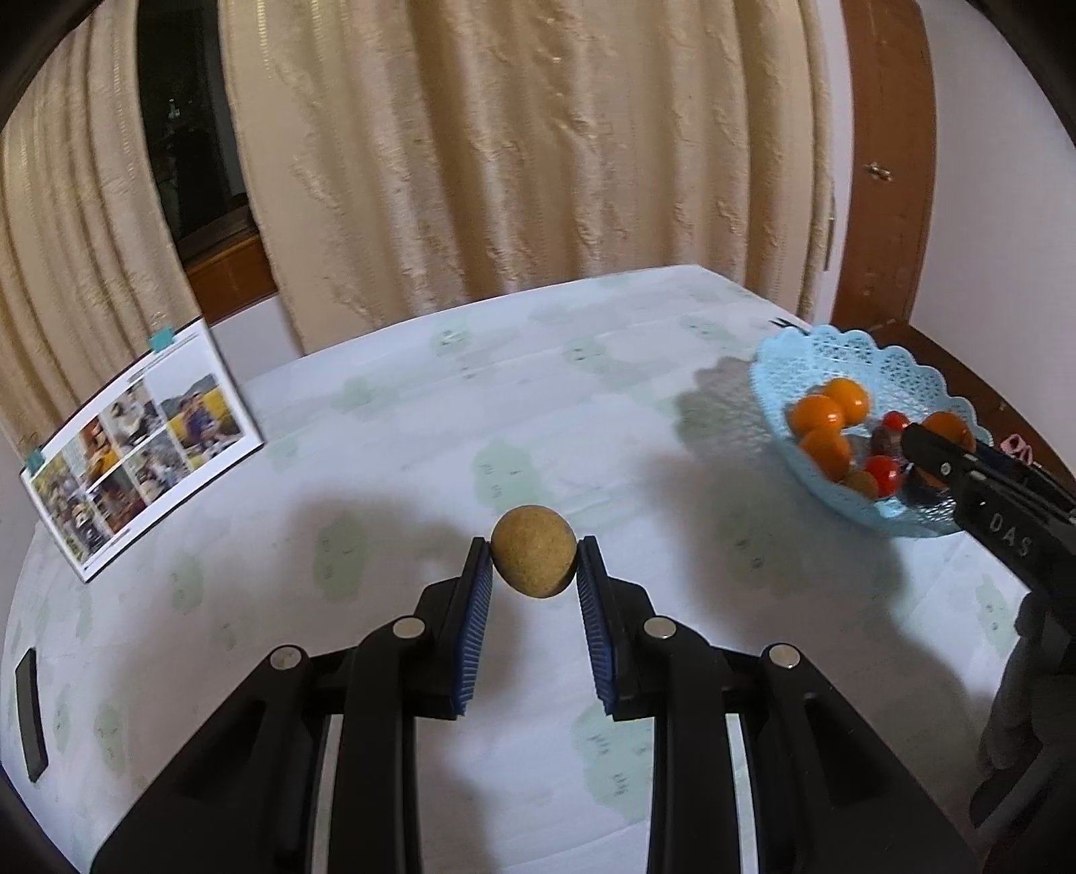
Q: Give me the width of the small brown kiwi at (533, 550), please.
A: Probably around 1.0 inches.
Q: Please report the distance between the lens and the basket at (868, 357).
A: The basket at (868, 357) sits about 10.4 inches away.
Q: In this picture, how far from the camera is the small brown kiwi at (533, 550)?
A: It's 4.3 inches away.
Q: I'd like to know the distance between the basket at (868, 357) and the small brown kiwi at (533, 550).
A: Roughly 13.5 inches.
